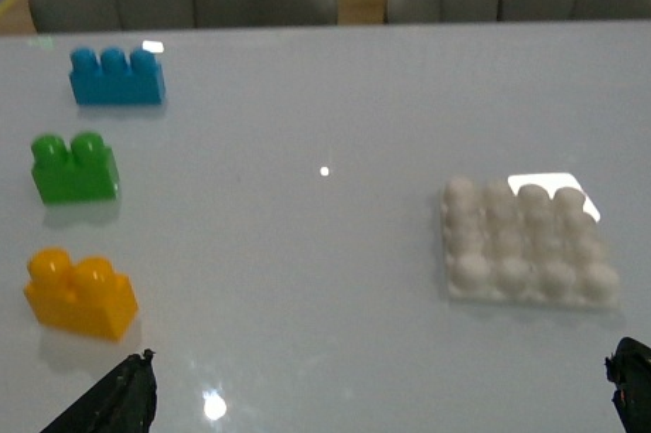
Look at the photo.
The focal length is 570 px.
Prompt: Width of the small orange-yellow two-stud plastic brick greater than 10 centimeters?
Response: No

Prompt: Guess how far the small orange-yellow two-stud plastic brick is from the lens.
Response: The depth of the small orange-yellow two-stud plastic brick is 37.1 centimeters.

